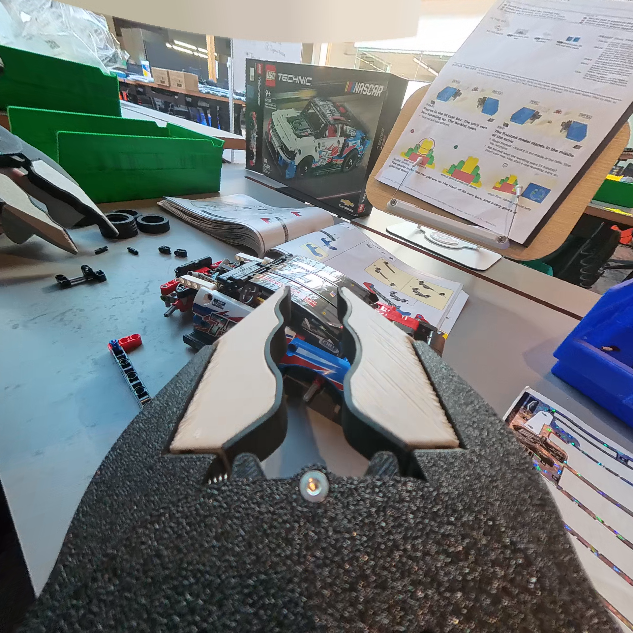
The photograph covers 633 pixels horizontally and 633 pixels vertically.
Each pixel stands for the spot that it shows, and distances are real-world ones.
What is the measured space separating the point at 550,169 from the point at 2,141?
70.7 centimetres

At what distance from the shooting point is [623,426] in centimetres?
25.1

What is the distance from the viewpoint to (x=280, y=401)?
0.240ft

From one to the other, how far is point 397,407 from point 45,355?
0.884 ft

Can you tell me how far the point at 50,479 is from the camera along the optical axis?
147 millimetres

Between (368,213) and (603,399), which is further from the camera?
(368,213)

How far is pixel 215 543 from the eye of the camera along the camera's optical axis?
0.144ft

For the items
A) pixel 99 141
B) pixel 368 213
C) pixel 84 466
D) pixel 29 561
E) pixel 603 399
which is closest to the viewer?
pixel 29 561

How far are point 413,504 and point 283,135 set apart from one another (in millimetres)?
848

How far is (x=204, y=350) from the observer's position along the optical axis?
0.09 m

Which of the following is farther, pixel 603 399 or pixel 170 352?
pixel 603 399

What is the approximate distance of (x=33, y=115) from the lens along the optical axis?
1.523ft

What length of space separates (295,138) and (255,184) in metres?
0.15

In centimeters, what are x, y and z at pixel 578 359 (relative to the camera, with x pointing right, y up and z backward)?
(25.4, -4.2, -25.8)

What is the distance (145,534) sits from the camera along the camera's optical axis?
4.5cm

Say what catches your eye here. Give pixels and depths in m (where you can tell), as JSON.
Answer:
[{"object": "sheet stand", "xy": [497, 137], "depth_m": 0.440}, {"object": "sticker sheet", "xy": [565, 462], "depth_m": 0.209}, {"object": "blue bin", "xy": [599, 349]}]

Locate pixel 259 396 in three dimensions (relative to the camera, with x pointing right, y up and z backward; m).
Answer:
(-0.016, -0.023, -0.075)

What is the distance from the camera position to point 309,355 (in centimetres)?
18.9
